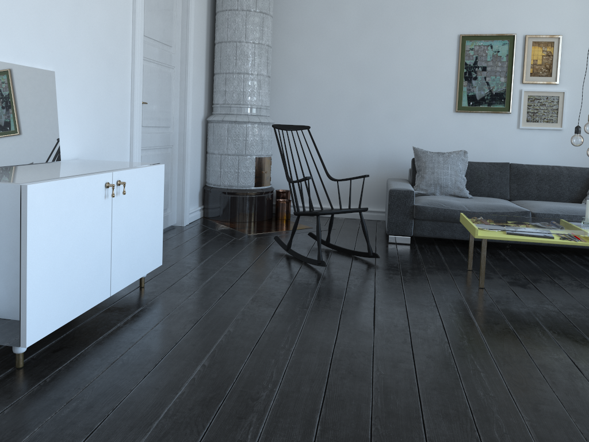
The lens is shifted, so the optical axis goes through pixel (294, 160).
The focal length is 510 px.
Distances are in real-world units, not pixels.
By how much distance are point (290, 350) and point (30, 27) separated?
208 centimetres

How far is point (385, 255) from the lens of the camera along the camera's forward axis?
4000 mm

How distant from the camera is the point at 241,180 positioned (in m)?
5.14

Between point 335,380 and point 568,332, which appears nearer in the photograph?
point 335,380

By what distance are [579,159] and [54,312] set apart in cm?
507

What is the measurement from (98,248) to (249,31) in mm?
3276

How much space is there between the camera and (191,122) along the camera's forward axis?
16.3 feet

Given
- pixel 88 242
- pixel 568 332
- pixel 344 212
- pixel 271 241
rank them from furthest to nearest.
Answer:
pixel 271 241 → pixel 344 212 → pixel 568 332 → pixel 88 242

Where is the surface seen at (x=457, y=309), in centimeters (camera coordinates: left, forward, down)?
(-91, 284, 83)

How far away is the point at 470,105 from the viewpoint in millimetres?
5366

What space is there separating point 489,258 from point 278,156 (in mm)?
2572

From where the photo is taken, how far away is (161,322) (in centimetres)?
249

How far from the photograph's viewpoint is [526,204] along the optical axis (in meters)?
4.61

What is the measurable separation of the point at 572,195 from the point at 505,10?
1994 millimetres

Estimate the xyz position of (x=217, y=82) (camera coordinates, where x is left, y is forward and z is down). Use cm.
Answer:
(79, 524, -81)

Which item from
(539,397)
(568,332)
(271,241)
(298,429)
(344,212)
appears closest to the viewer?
(298,429)

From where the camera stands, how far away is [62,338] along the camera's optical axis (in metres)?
2.26

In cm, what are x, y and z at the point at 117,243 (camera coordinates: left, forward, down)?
(88, 252, 41)

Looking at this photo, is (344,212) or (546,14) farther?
(546,14)

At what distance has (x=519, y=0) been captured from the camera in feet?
17.2

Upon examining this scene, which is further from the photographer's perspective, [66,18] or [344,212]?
[344,212]

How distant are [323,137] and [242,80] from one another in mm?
1138

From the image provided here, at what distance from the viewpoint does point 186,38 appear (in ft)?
15.5
